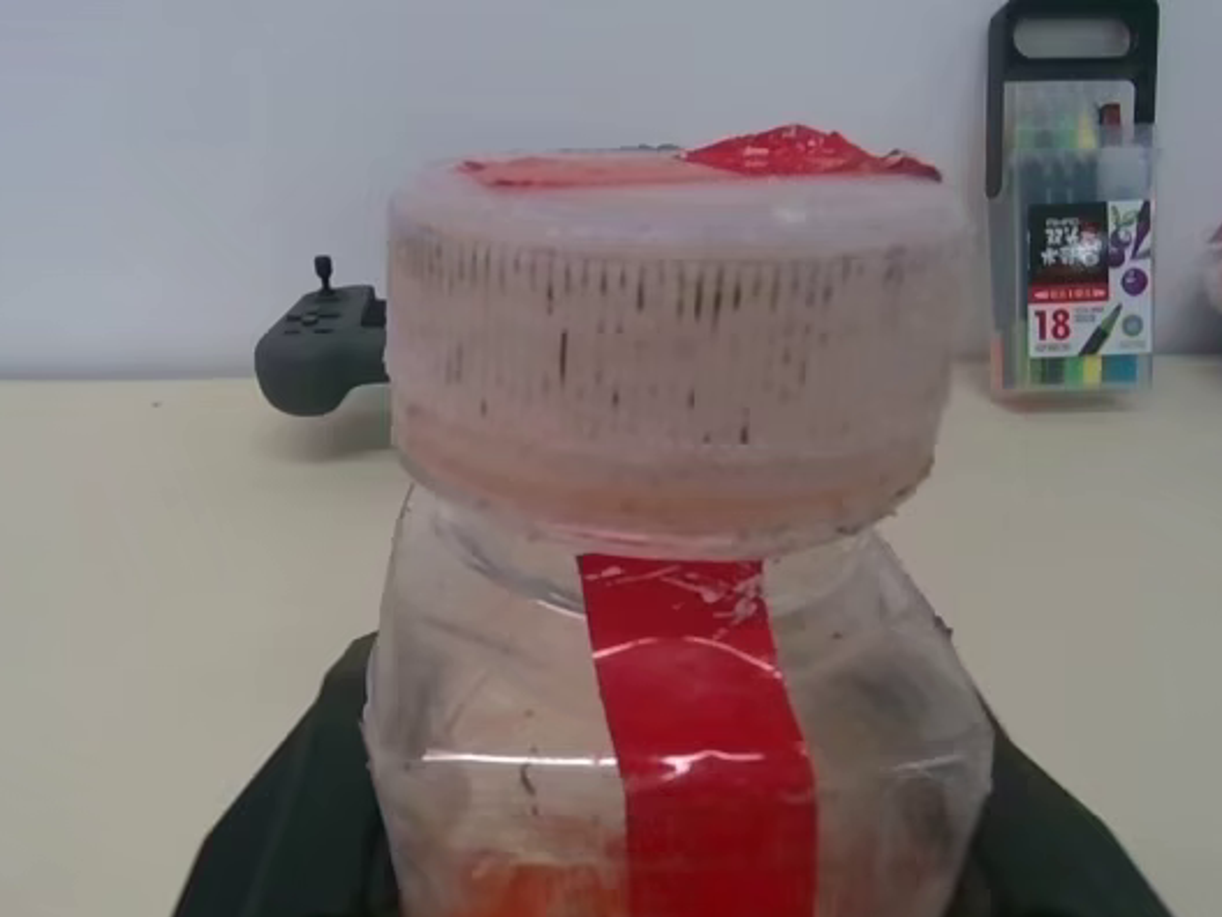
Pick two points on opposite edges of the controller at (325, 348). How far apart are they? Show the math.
Actual size ≈ 5.2 cm
Endpoints: (283, 319), (376, 383)
Size in pixels = √((376 - 283)² + (383 - 319)²) = 113 px
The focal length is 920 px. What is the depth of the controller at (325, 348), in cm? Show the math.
Depth = focal length × actual size / size in pixels = 920 × 5.2 / 113 = 42.3 cm
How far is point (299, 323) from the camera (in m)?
0.411
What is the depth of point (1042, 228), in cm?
46.1
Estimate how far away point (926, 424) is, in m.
0.061
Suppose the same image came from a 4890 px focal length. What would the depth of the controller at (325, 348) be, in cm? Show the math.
Depth = focal length × actual size / size in pixels = 4890 × 5.2 / 113 = 225.0 cm
